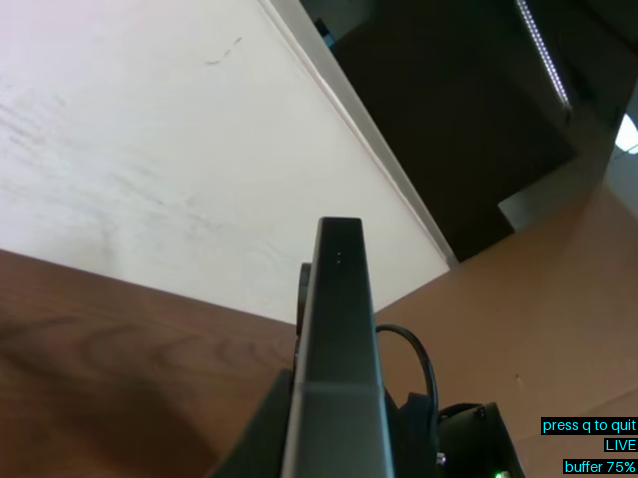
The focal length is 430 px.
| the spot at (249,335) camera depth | 796 millimetres |
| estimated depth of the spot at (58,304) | 472 millimetres |
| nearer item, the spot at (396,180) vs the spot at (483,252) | the spot at (396,180) |
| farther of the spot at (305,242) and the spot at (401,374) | the spot at (401,374) |
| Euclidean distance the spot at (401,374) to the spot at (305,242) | 531 millimetres |
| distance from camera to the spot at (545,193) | 1015 millimetres |
